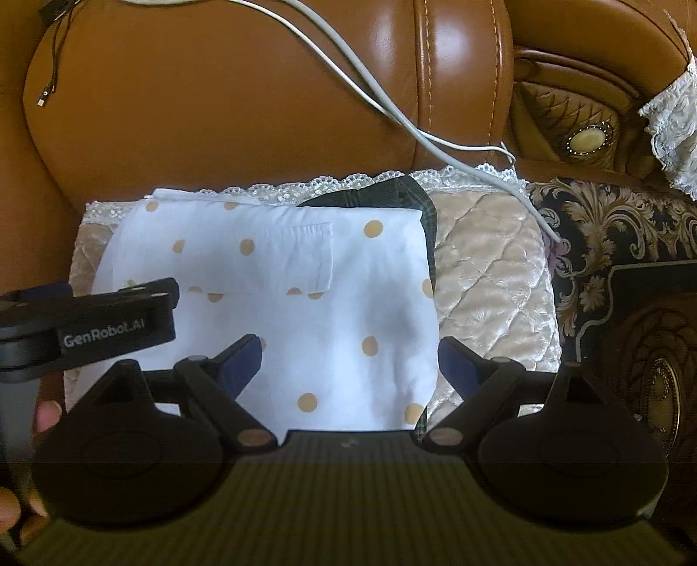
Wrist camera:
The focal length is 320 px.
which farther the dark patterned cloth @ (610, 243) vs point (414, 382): The dark patterned cloth @ (610, 243)
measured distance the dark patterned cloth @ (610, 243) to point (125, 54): 988 mm
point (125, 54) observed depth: 201 mm
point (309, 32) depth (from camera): 200 mm
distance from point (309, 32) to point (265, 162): 119 mm
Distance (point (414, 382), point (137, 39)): 366 mm
